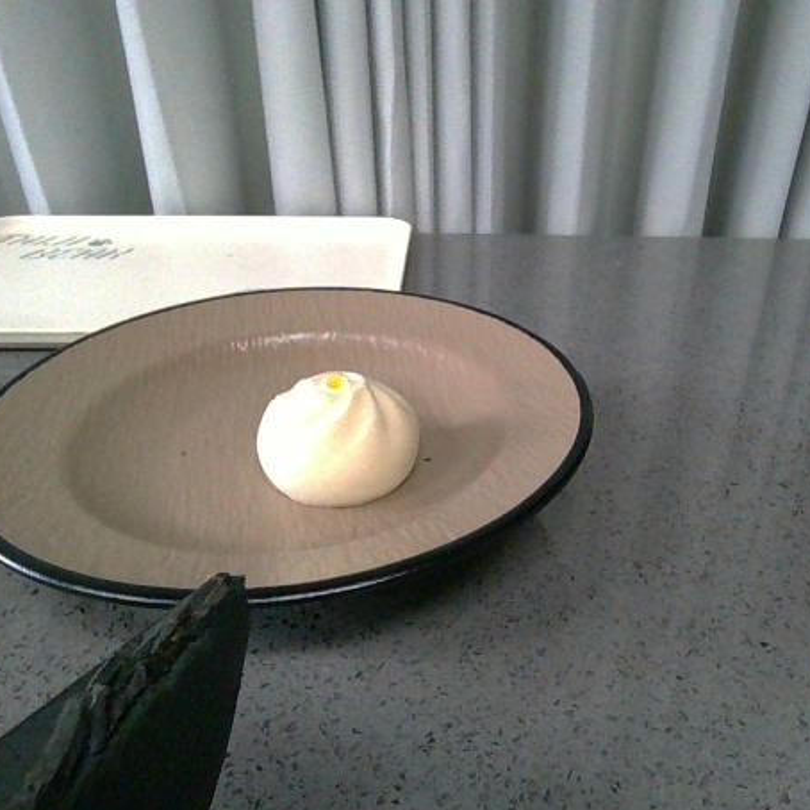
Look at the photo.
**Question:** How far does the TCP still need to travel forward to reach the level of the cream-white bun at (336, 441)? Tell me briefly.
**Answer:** Roughly 12.9 cm ahead of the tips.

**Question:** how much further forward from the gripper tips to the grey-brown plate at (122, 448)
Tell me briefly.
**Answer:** 15.6 cm along the approach axis.

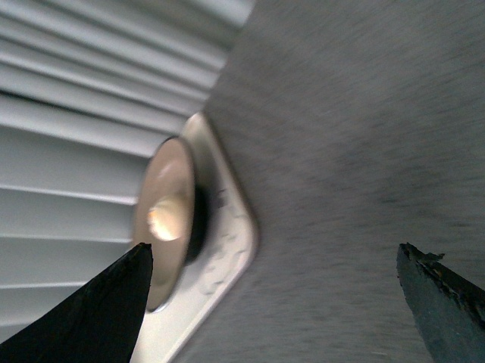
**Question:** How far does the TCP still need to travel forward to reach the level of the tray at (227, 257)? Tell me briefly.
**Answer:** Roughly 16.1 cm ahead of the tips.

